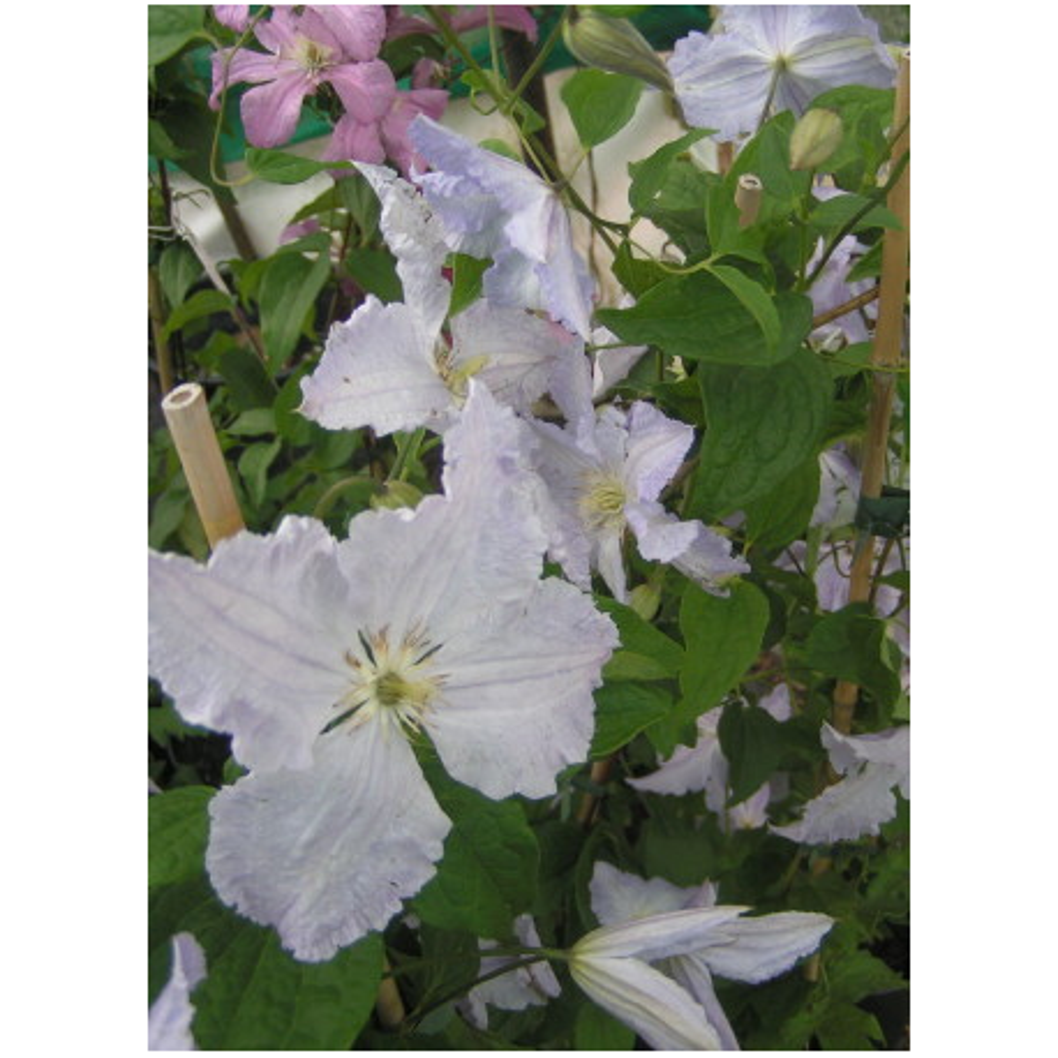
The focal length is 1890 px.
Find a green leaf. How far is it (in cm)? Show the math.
Pixel: (266, 980)
Edges: (151, 925), (361, 1026)
Size in the image = √((361 − 151)² + (1026 − 925)²) = 233 px
Real size ≈ 5.6 cm
Distance from the camera = focal length × real size / size in the image = 1890 × 5.6 / 233 = 45.4 cm
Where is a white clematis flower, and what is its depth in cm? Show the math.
Pixel: (377, 684)
Edges: (225, 897), (525, 435)
Size in the image = √((525 − 225)² + (897 − 435)²) = 551 px
Real size ≈ 12.6 cm
Distance from the camera = focal length × real size / size in the image = 1890 × 12.6 / 551 = 43.2 cm
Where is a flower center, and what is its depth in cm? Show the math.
Pixel: (389, 682)
Edges: (326, 728), (437, 645)
Size in the image = √((437 − 326)² + (728 − 645)²) = 139 px
Real size ≈ 3.3 cm
Distance from the camera = focal length × real size / size in the image = 1890 × 3.3 / 139 = 44.9 cm
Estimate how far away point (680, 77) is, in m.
0.591
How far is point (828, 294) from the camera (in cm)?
58.0
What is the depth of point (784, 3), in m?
0.578
